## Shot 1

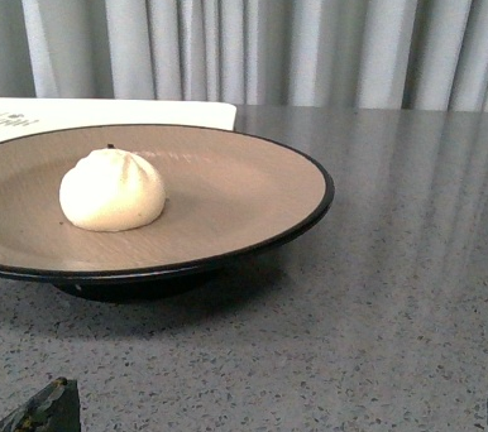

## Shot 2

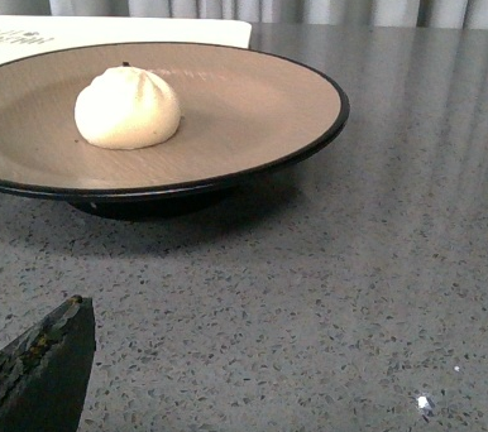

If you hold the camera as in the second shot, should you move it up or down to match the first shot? up
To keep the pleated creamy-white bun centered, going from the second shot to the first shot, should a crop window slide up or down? down
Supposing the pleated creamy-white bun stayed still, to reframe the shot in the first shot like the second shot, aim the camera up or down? down
